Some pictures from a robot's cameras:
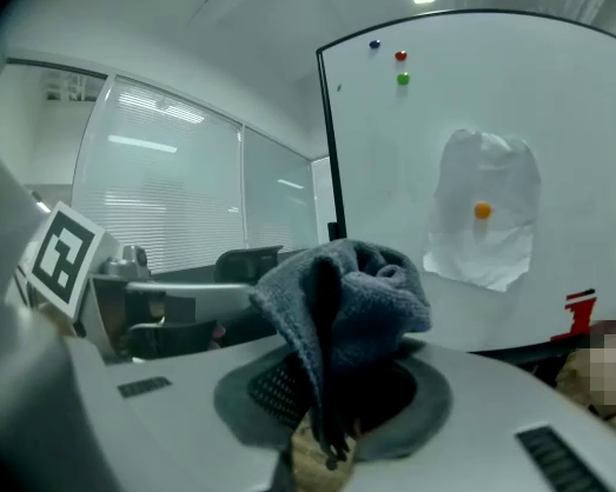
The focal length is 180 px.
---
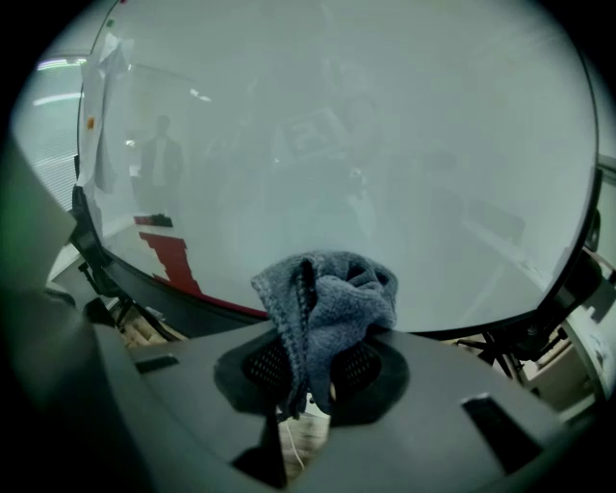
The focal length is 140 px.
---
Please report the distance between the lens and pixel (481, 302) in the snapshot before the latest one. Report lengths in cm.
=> Around 23.5 centimeters.
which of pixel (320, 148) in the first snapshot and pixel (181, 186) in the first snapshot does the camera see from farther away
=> It's pixel (320, 148) in the first snapshot.
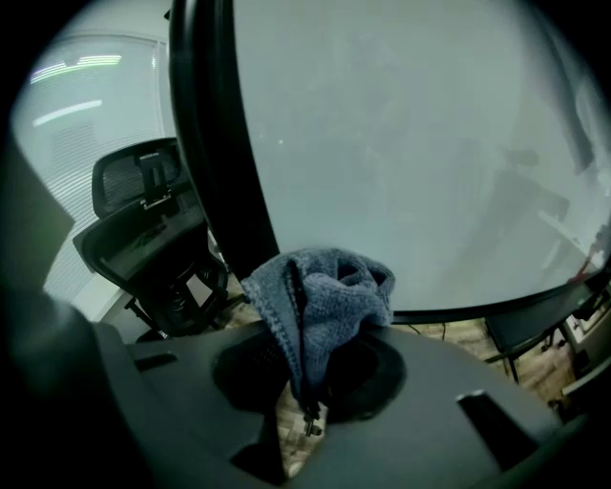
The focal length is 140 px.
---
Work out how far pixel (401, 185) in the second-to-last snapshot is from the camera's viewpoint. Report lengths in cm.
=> Pixel (401, 185) in the second-to-last snapshot sits about 7.6 centimeters away.
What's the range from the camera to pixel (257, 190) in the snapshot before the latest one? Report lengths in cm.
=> It's 9.2 centimeters away.
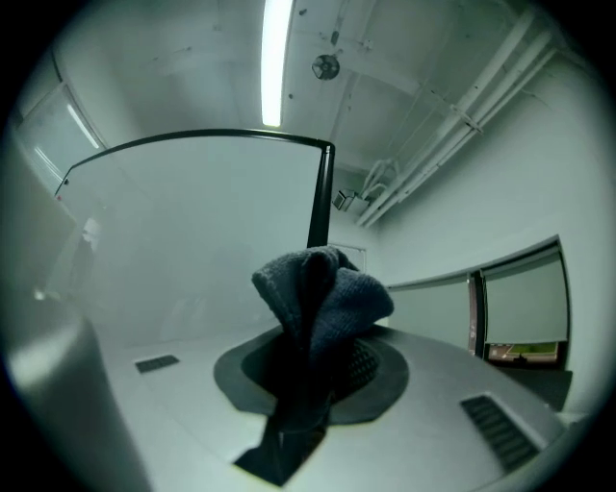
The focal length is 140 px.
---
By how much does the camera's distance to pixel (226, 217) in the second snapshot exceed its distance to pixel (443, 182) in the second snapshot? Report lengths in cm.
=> 3.3 centimeters farther.
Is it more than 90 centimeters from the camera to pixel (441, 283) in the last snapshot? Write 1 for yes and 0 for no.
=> 1
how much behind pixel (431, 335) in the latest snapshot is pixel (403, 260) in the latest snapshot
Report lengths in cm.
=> Depth difference is 55.8 centimeters.
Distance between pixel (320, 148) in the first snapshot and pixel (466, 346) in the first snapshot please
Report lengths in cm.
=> The distance is about 284.4 centimeters.
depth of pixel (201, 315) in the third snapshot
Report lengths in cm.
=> The depth is 59.0 centimeters.
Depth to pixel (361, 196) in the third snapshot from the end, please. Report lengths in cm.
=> Its depth is about 8.2 centimeters.
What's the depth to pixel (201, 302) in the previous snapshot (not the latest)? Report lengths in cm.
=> 59.7 centimeters from the camera.
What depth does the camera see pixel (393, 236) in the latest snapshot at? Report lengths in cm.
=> It's about 203.3 centimeters away.
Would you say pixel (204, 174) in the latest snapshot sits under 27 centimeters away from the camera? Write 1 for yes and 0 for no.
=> 1
